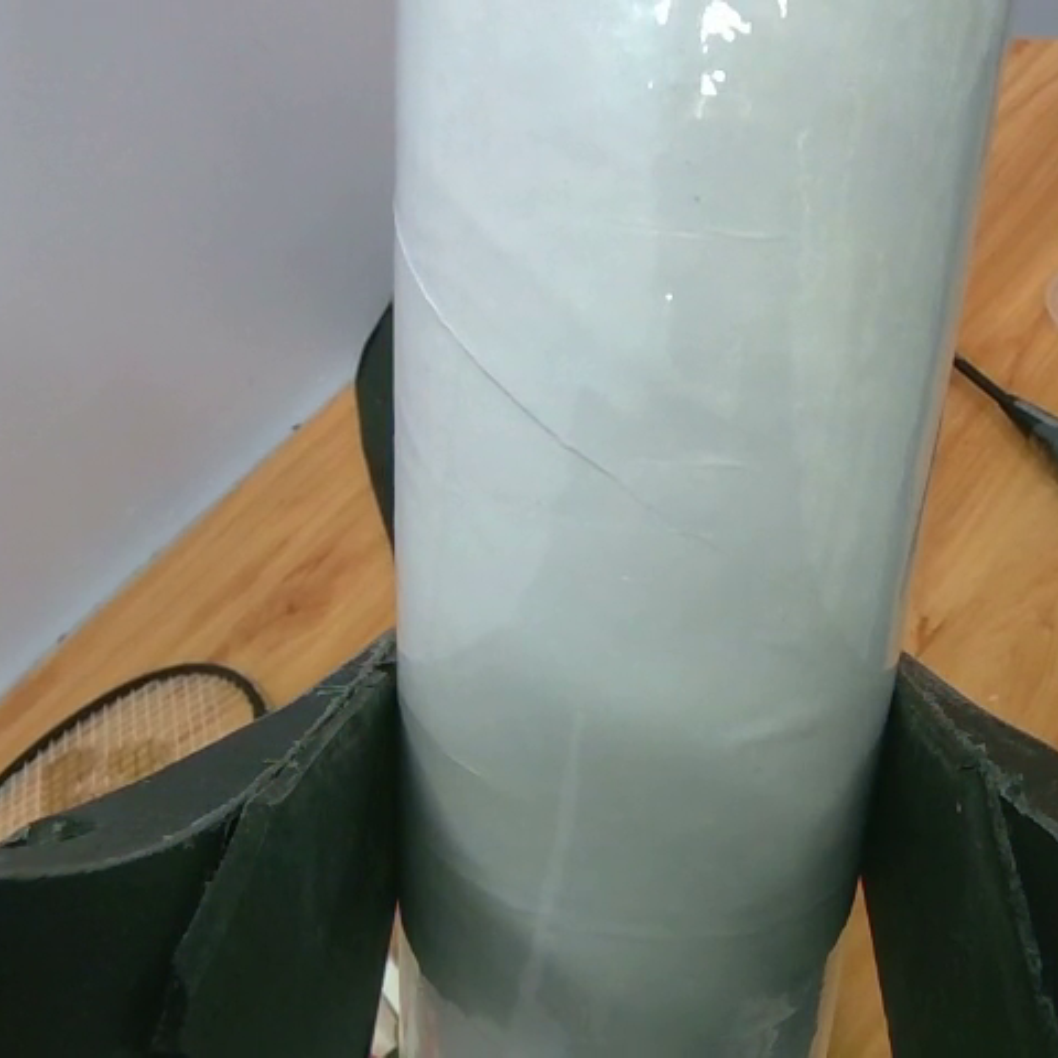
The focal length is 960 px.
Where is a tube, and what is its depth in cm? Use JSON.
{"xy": [688, 166], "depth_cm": 7.6}
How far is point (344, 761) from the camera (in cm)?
10.1
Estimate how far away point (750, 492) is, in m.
0.09
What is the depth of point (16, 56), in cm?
55.2
